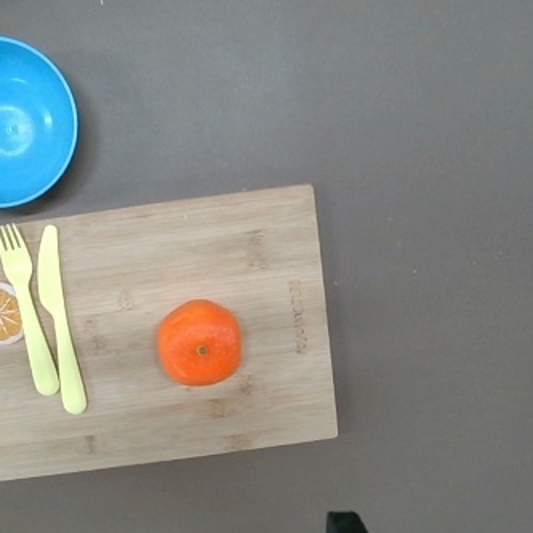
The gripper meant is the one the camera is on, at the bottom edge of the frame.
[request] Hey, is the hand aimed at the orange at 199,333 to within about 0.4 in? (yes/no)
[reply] no
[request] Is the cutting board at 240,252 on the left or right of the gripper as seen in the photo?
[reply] Right, no doubt.
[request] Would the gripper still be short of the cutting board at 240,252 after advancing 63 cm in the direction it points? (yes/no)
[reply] no
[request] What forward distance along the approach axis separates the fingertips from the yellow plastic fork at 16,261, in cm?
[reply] 38.8 cm more.
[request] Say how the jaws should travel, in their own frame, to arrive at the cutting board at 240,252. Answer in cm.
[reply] Using the gripper's own axes, the move from the fingertips to the cutting board at 240,252 is 6.0 cm to the right, 6.3 cm up and 39.5 cm forward.
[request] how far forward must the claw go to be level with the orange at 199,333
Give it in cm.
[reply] Around 34.1 cm forward.
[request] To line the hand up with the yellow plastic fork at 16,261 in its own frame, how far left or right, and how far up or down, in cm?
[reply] Move 13.8 cm to the left and 5.5 cm up.
